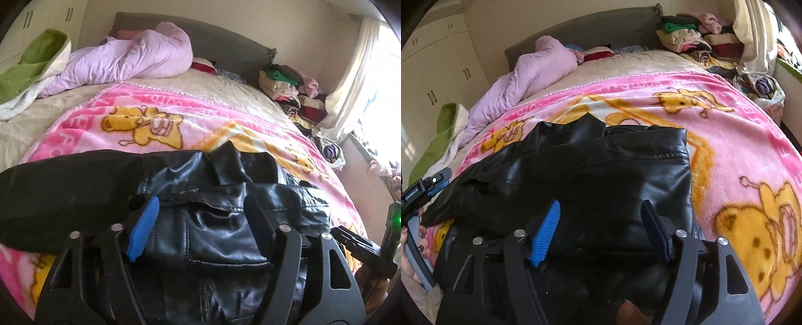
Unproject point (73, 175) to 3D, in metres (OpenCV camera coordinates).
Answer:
(-0.181, 0.022, 0.164)

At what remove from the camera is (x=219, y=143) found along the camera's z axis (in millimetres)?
390

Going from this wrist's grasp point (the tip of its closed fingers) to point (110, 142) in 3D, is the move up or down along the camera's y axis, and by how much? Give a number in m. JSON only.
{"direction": "up", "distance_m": 0.068}

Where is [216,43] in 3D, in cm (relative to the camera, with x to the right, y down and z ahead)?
(19.8, -138.2, 146.0)

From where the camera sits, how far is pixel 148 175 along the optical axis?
201 mm

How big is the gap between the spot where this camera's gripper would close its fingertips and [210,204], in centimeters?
6.8

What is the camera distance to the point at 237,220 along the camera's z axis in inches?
7.60

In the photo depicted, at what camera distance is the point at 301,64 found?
65.47 inches

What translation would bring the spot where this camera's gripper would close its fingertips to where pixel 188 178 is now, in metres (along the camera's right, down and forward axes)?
(-0.019, -0.004, 0.112)

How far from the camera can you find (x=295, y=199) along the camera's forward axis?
250mm

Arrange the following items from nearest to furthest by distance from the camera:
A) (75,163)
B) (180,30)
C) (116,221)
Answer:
(116,221)
(75,163)
(180,30)

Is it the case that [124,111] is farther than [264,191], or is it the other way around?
[124,111]

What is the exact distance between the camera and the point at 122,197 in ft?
0.555

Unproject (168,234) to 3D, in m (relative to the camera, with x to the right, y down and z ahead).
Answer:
(-0.034, 0.080, 0.148)

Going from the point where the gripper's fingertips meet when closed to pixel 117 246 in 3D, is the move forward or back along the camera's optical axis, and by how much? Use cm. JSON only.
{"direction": "back", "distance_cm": 7.2}

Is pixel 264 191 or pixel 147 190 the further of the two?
pixel 264 191

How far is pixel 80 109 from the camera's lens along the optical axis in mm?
310

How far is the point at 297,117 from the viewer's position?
139.8 cm

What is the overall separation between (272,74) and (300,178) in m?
1.507

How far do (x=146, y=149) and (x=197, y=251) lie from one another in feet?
0.714

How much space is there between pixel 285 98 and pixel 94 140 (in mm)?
1689

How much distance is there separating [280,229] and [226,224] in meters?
0.121

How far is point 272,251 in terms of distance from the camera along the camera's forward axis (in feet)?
0.211

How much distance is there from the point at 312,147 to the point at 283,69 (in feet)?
3.969

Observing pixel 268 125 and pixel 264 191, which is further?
pixel 268 125

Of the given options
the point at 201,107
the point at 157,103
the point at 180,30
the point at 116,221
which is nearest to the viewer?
the point at 116,221

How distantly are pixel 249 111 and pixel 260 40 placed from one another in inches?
65.35
